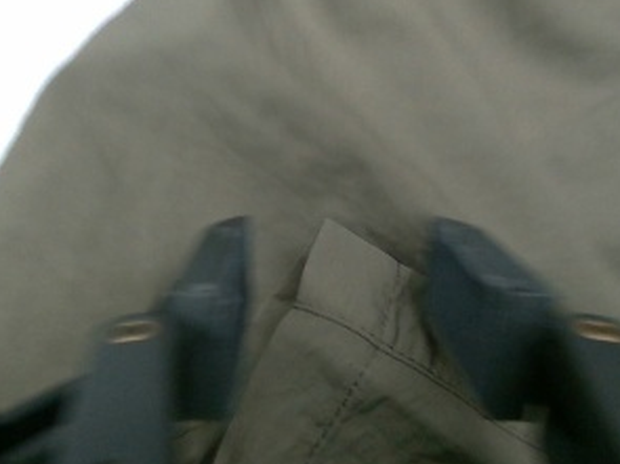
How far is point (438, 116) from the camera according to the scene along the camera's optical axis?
5.67 inches

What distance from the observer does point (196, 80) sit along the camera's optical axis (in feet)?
0.486

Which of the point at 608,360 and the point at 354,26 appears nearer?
the point at 608,360

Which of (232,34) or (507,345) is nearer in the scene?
(507,345)

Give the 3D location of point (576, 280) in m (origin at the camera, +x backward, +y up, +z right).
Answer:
(-0.125, -0.013, 0.073)

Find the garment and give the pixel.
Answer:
[352, 330]

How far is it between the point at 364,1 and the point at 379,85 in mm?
36

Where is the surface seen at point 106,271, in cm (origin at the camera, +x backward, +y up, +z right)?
(-12.5, -1.1, -5.6)

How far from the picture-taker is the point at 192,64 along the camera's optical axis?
0.493ft

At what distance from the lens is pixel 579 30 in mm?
163

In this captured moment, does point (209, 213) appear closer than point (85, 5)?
Yes

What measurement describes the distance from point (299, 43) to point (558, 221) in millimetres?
98

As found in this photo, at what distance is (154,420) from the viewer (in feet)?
0.170

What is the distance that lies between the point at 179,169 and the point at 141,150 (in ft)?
0.047

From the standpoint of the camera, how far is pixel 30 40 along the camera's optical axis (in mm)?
190

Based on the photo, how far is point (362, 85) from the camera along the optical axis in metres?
0.147

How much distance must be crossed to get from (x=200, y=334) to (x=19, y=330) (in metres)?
0.073

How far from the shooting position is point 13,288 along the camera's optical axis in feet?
0.392
